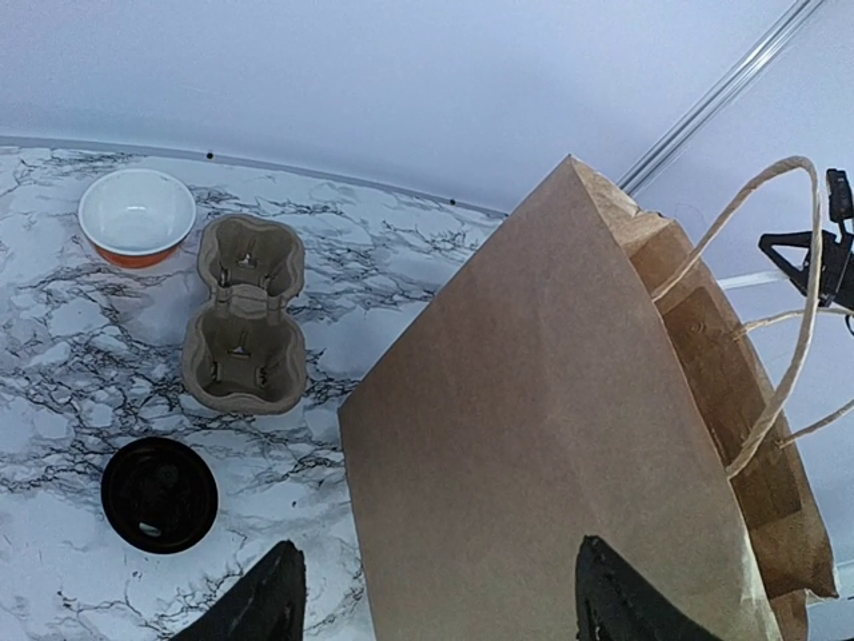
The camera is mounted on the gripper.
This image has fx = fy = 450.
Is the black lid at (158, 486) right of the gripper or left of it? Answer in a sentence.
The side of the gripper that the black lid at (158, 486) is on is the left.
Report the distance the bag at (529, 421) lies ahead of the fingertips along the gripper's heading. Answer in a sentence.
Depth-wise, along the approach, the bag at (529, 421) lies in front of the fingers by 10.5 centimeters.
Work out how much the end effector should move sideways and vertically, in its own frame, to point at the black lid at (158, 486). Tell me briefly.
Move the gripper 21.3 centimeters left and 14.1 centimeters down.
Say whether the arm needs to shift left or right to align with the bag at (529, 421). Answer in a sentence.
With the gripper as reference, the bag at (529, 421) sits to the right.
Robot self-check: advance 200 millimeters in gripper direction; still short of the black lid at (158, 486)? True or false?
False
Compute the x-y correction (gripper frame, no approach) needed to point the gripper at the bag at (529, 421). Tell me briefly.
You'd move 4.2 centimeters right and 3.6 centimeters down.
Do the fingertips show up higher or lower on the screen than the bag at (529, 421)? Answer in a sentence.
In the image, the fingertips appear lower than the bag at (529, 421).
